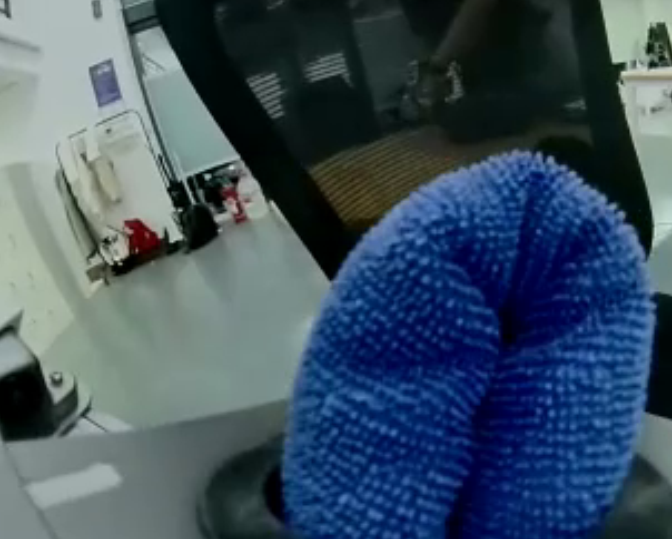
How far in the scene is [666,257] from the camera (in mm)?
1036

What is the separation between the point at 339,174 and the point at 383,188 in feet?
0.126

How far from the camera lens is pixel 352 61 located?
0.829 feet

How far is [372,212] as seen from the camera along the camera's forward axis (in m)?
0.272

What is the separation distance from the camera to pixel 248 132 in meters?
0.246

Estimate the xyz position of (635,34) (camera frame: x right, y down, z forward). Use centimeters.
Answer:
(503.2, -414.3, 343.5)

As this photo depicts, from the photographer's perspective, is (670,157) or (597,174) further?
(670,157)

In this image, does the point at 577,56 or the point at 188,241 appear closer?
the point at 577,56

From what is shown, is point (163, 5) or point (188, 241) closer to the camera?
point (163, 5)

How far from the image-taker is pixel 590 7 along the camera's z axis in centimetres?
27.2

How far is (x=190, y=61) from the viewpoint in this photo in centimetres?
22.6

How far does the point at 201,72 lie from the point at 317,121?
95mm

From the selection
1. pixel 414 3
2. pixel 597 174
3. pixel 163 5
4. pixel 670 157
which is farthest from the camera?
pixel 670 157

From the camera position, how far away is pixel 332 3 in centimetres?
23.7

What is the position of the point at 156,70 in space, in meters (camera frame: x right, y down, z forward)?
(-2.228, -2.177, 3.549)

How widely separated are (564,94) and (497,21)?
0.381ft

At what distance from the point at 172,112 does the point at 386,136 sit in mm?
4381

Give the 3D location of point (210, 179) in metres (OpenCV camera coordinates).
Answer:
(-1.590, -1.064, 4.197)

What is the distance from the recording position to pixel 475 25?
26.2 cm

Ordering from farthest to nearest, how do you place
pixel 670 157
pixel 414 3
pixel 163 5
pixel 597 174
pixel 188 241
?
1. pixel 188 241
2. pixel 670 157
3. pixel 597 174
4. pixel 414 3
5. pixel 163 5

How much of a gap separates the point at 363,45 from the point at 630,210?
0.383 meters

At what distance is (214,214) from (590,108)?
14.516ft

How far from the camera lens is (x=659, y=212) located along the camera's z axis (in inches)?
50.68
